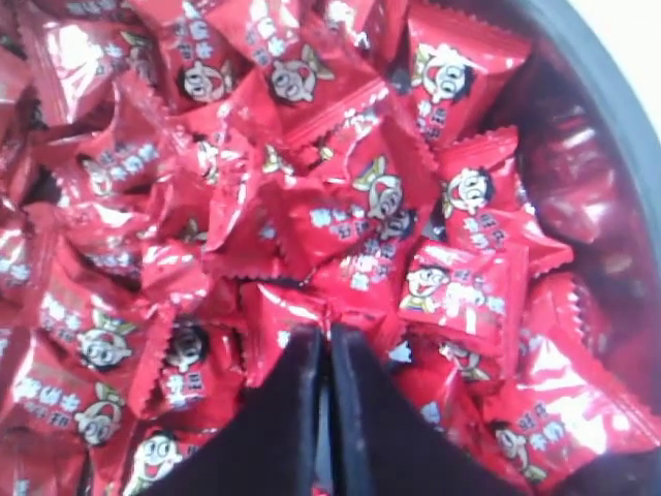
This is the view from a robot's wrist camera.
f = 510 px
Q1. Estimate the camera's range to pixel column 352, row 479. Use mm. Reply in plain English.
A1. I'd estimate 63 mm.

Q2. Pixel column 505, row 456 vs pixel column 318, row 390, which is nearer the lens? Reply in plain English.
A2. Pixel column 318, row 390 is closest.

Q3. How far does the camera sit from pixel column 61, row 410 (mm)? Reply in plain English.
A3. 123 mm.

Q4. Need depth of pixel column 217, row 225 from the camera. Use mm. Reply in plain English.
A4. Depth: 119 mm.

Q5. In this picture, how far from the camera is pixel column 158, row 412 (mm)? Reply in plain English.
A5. It's about 129 mm away.

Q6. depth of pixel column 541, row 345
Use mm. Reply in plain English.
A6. Roughly 123 mm.

